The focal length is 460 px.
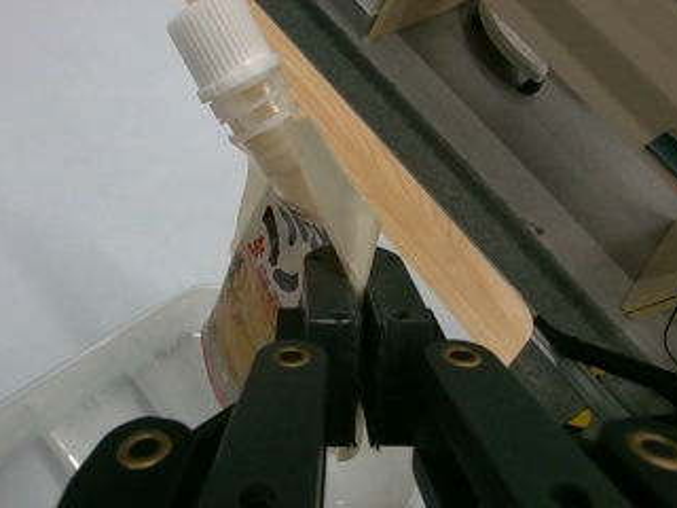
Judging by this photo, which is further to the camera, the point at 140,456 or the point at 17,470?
the point at 17,470

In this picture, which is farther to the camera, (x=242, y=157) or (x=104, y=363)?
(x=242, y=157)

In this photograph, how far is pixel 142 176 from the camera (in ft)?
1.023

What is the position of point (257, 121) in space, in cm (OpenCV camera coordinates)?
(-1.8, -3.0, 10.2)

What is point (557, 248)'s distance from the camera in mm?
1415

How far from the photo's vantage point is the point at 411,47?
158.8 cm

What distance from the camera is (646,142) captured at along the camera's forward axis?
3.829 ft

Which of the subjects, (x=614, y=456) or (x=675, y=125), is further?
(x=675, y=125)

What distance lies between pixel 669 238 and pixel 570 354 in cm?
73.1

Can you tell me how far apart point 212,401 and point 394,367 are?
0.711 feet

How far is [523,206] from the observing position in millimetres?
1443

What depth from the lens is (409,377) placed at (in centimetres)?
8.0

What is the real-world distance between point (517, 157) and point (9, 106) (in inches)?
58.72

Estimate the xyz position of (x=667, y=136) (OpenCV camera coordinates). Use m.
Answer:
(0.775, -0.278, 1.133)

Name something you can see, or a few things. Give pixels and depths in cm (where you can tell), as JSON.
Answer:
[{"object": "spouted pouch", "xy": [267, 255]}, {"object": "clear plastic bin", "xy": [17, 422]}, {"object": "white cap", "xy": [214, 47], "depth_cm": 9.5}]

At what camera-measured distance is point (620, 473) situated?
0.056 metres

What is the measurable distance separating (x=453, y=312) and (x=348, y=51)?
1269 mm

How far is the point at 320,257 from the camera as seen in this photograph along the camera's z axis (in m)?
0.106
